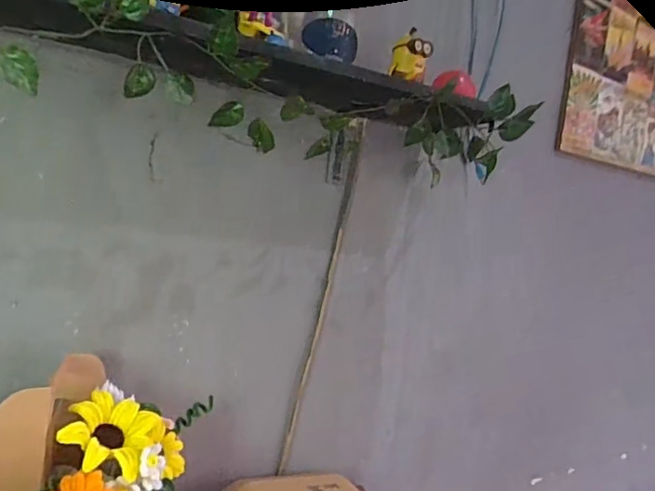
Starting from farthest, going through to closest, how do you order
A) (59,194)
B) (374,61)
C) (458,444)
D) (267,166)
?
(458,444)
(374,61)
(267,166)
(59,194)

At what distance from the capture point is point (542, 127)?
1.012 metres

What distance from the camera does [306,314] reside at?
761mm

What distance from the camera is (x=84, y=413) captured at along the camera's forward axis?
0.531 meters

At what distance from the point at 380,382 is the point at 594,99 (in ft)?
2.286

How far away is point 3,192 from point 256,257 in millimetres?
308

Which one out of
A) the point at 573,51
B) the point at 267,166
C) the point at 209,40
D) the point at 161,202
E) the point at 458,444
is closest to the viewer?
the point at 209,40

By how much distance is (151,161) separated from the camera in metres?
0.635

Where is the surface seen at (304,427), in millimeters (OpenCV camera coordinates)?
(-34, 268, 771)

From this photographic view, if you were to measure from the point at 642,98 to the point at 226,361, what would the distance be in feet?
3.342

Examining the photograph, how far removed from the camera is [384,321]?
832 mm

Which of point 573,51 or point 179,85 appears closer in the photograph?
point 179,85

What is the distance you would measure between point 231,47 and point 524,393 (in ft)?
3.620

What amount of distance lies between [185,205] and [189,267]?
7.9 cm

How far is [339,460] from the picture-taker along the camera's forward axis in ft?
2.689

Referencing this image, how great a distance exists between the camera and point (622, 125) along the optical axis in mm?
1082

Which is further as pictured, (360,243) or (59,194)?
(360,243)

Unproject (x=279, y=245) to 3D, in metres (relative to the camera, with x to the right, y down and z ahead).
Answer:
(-0.068, -0.001, 0.740)

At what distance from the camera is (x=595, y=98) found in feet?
3.381

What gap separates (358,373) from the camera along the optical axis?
2.698 feet

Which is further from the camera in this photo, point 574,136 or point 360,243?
point 574,136

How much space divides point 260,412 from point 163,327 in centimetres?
19.1

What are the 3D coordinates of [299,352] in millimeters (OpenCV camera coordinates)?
(-41, 156, 757)
